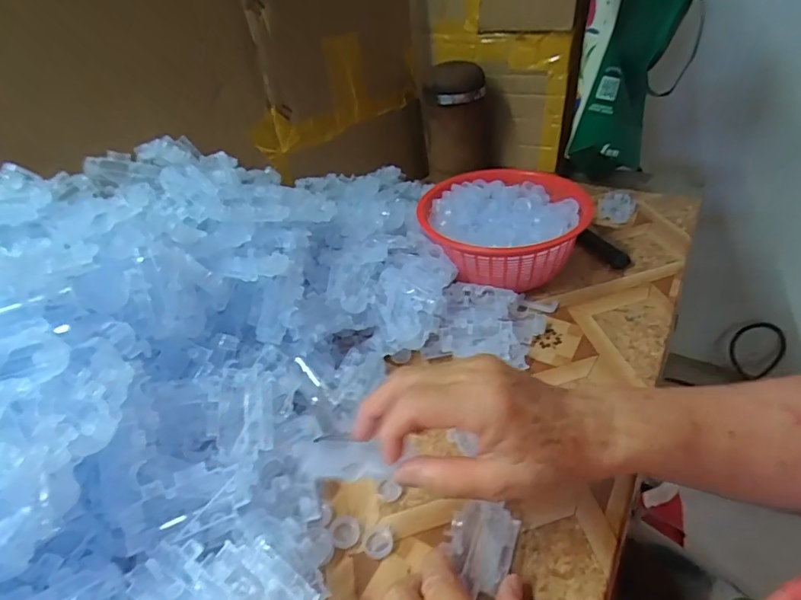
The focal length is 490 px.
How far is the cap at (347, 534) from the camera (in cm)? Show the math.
Edges: (345, 515), (345, 550)
True size ~ 2.5 cm
Apparent size = 550 - 515 = 35 px
Distance = focal length * true size / apparent size = 490 * 2.5 / 35 = 35.0 cm
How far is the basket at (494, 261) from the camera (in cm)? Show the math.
Edges: (415, 213), (594, 213)
True size ~ 21.1 cm
Apparent size = 594 - 415 = 179 px
Distance = focal length * true size / apparent size = 490 * 21.1 / 179 = 57.8 cm
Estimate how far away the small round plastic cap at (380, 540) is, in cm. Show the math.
Edges: (378, 524), (378, 560)
True size ~ 2.5 cm
Apparent size = 560 - 524 = 36 px
Distance = focal length * true size / apparent size = 490 * 2.5 / 36 = 34.0 cm
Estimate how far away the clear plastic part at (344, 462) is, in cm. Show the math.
Edges: (299, 458), (392, 466)
True size ~ 5.7 cm
Apparent size = sqrt((392 - 299)**2 + (466 - 458)**2) = 93 px
Distance = focal length * true size / apparent size = 490 * 5.7 / 93 = 30.0 cm
